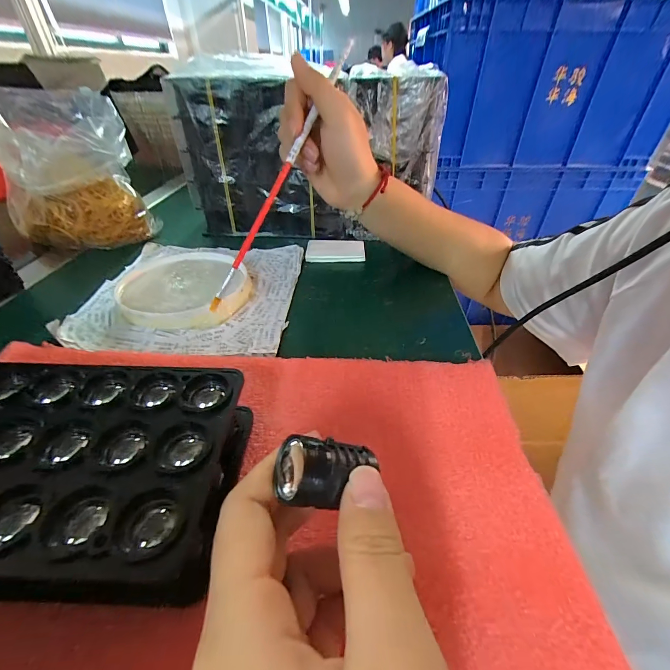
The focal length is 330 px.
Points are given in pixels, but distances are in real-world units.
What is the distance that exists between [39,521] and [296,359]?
157mm

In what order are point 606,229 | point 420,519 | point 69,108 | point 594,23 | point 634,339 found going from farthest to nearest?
1. point 594,23
2. point 69,108
3. point 606,229
4. point 634,339
5. point 420,519

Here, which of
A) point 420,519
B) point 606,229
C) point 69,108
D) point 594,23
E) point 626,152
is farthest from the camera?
point 626,152

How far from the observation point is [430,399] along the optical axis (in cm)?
21.8

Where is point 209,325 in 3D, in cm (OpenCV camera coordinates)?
(-11.0, -0.8, 29.0)

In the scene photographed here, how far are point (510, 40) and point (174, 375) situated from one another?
2.715 ft

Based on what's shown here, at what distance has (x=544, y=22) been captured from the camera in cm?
60.0

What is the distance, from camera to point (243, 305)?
0.315 metres

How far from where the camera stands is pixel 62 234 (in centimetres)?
38.8

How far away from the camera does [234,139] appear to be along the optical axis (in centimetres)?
38.3

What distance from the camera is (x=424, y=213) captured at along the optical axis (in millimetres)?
334

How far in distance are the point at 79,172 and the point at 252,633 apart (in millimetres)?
454

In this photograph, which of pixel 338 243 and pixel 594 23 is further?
pixel 594 23

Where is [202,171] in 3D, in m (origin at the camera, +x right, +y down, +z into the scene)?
(-0.161, -0.199, 0.403)

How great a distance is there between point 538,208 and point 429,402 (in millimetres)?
820

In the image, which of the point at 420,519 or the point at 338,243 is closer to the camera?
the point at 420,519

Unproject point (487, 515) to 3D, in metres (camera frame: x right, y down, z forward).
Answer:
(0.075, 0.088, 0.161)

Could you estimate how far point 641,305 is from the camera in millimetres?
224

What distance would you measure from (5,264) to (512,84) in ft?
2.874

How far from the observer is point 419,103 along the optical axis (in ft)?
1.164

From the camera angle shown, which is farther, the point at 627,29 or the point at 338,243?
the point at 627,29

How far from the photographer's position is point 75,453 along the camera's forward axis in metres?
0.151

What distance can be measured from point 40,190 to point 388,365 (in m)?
0.409
